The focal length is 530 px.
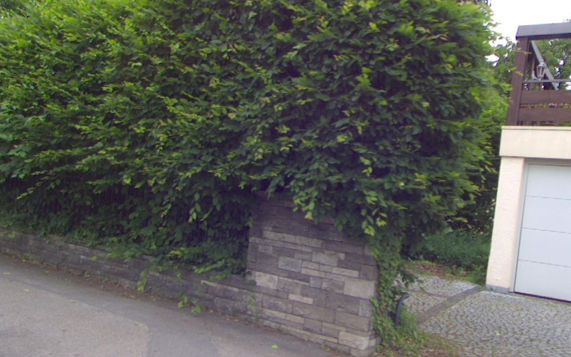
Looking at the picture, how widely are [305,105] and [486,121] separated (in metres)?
2.14

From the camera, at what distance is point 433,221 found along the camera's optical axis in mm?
5131

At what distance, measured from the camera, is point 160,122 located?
18.7 feet

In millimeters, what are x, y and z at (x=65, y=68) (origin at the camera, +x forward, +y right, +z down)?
(6752, -2667, -1272)

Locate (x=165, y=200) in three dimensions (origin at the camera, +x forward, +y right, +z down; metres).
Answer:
(5.94, -1.31, 0.24)

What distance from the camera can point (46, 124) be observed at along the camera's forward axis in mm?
7024

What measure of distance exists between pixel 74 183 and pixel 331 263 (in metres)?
5.02

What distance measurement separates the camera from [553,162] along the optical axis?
31.7 ft

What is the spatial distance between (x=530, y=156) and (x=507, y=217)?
3.89 ft

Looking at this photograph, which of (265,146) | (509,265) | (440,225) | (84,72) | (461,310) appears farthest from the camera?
(509,265)

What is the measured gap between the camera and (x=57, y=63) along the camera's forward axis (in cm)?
671

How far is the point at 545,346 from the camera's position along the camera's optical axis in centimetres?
623

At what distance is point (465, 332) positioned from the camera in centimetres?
664

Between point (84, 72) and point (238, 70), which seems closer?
point (238, 70)

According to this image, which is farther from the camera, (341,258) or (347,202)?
(341,258)

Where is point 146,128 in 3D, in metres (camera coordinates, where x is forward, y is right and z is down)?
(5.86, -1.49, -0.51)

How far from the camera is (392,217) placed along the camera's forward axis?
16.4 feet

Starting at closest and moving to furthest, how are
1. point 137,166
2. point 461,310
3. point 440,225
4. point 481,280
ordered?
point 440,225, point 137,166, point 461,310, point 481,280

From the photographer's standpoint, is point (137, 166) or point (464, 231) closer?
point (137, 166)

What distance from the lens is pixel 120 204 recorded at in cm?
770

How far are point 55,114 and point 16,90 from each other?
80cm

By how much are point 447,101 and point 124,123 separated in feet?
11.3

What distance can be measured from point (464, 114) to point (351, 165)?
1.34 meters
